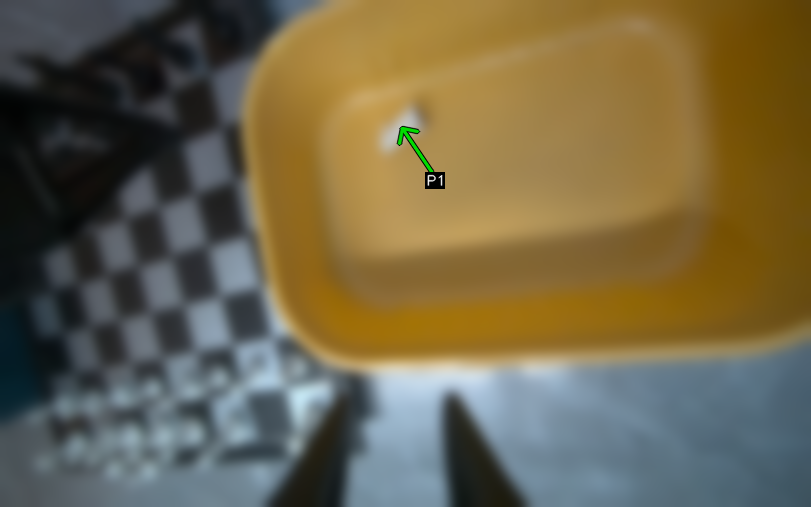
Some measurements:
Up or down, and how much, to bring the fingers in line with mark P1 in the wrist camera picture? Up 6.9cm
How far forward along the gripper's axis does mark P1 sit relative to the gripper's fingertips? About 12.8cm
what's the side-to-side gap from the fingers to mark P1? Right 0.6cm
